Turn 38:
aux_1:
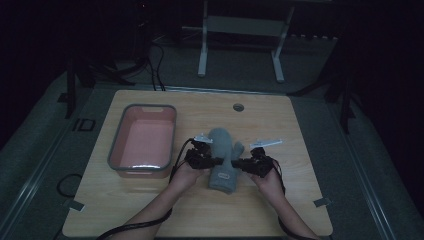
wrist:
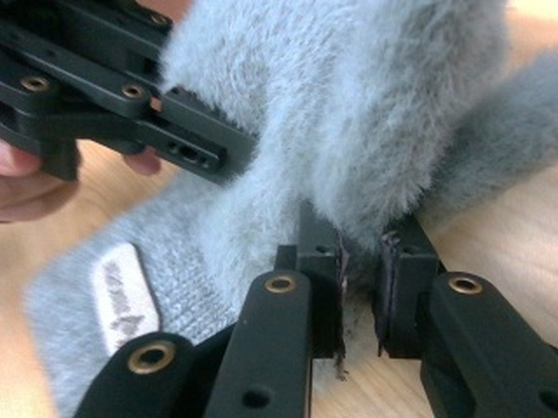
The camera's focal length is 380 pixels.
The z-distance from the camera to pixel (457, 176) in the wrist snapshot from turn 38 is nine centimetres.
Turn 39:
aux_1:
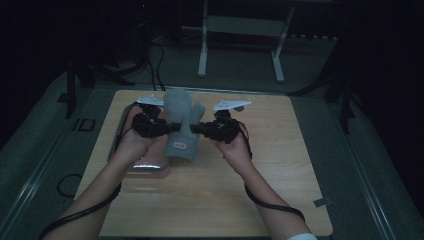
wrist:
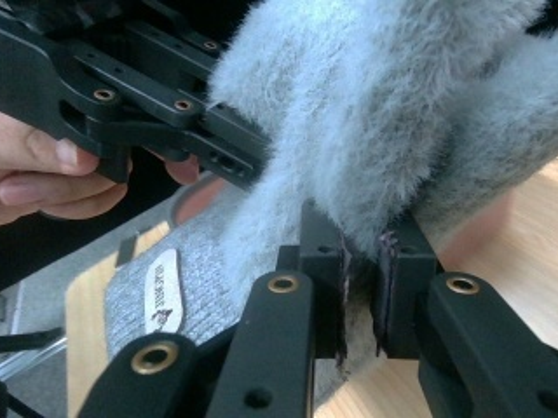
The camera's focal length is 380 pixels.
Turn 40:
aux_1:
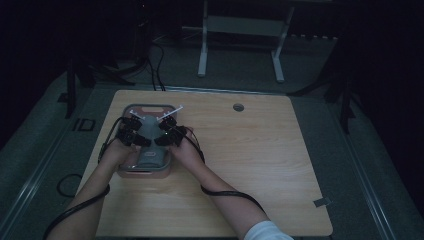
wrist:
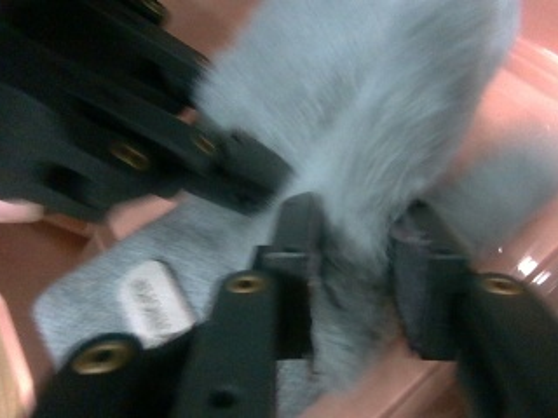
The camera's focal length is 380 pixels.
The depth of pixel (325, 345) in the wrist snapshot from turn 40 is ten centimetres.
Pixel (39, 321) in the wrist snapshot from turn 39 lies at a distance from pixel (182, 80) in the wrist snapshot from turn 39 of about one hundred eighty-six centimetres.
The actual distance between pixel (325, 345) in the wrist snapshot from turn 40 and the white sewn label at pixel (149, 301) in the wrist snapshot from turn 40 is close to five centimetres.
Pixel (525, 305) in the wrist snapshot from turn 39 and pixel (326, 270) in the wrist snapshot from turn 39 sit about twenty-six centimetres from each other.
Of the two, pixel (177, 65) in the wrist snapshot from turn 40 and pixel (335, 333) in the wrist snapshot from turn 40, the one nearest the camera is pixel (335, 333) in the wrist snapshot from turn 40.
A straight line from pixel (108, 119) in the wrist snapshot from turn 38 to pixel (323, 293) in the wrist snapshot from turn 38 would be eight centimetres long.
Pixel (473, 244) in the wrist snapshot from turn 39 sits thirty centimetres from the camera.
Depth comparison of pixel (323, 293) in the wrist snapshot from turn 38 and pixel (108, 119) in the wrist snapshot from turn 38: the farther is pixel (108, 119) in the wrist snapshot from turn 38.
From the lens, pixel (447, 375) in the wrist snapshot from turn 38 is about seven centimetres away.
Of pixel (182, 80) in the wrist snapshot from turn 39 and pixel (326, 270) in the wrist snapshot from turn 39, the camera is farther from pixel (182, 80) in the wrist snapshot from turn 39.
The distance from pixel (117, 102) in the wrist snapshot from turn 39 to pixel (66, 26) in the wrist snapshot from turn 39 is four centimetres.
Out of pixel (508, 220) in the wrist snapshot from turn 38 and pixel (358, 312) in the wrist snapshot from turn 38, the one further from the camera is pixel (508, 220) in the wrist snapshot from turn 38.
